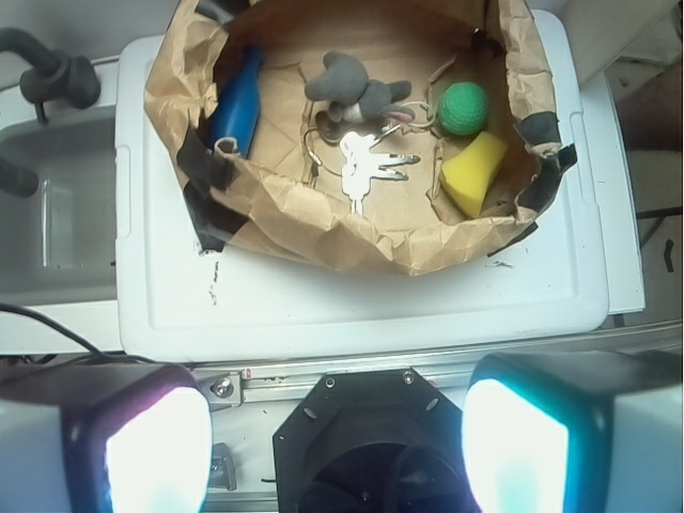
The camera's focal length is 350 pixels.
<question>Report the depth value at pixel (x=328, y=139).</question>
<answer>about 12.0 inches</answer>
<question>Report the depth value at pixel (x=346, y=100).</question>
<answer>about 11.2 inches</answer>
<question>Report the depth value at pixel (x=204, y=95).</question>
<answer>about 8.6 inches</answer>
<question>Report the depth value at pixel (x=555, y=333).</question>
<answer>about 11.9 inches</answer>
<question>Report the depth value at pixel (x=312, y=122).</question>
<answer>about 12.1 inches</answer>
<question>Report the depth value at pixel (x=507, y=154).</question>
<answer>about 10.6 inches</answer>
